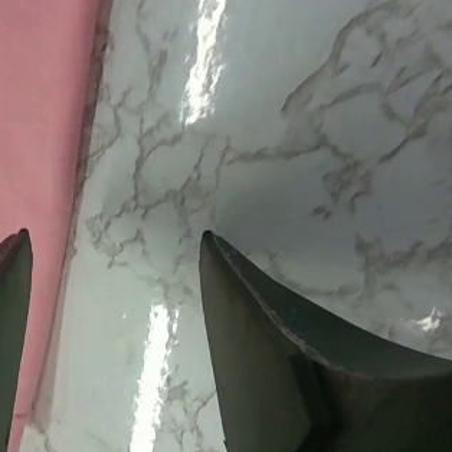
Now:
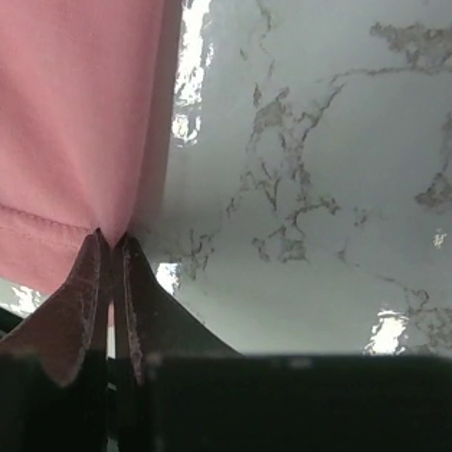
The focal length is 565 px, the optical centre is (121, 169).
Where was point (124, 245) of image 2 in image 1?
on the gripper
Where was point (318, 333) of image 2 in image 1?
out of view
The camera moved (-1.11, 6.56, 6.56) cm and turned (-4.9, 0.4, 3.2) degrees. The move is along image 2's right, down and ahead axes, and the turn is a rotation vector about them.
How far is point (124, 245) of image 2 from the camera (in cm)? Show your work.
Match in image 1: it moves with the camera, so can't triangulate
Depth by eye ≈ 13.5 cm
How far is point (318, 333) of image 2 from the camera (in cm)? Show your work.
Match in image 1: out of view, so can't triangulate
Depth by eye ≈ 13.5 cm
